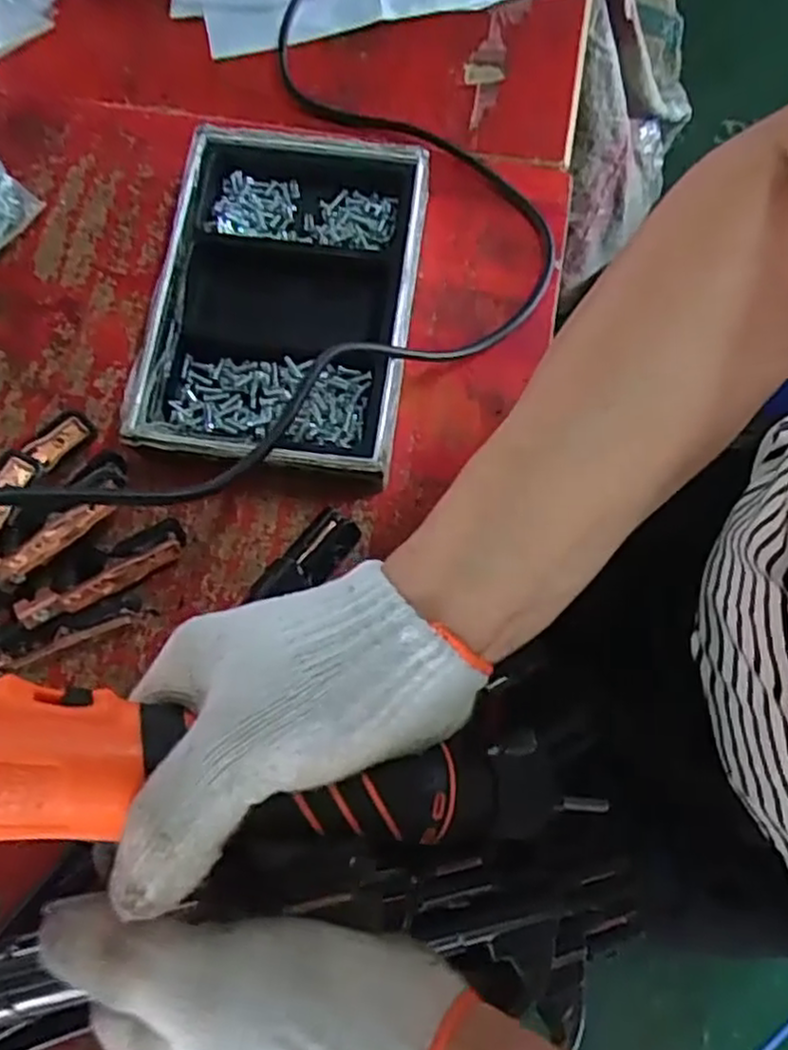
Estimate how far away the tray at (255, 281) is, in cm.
47.6
